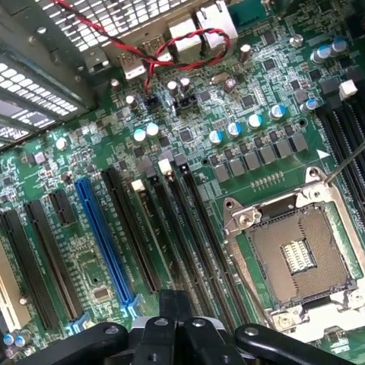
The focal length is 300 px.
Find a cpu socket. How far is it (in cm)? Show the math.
Position in the image: (298, 251)
Opposite edges: (274, 197), (330, 332)
Apparent size = √((330 - 274)² + (332 - 197)²) = 146 px
Real size ≈ 9.2 cm
Depth = focal length · real size / apparent size = 300 · 9.2 / 146 = 18.9 cm
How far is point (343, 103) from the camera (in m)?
0.183
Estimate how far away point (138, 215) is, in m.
0.210
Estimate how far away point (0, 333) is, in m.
0.221
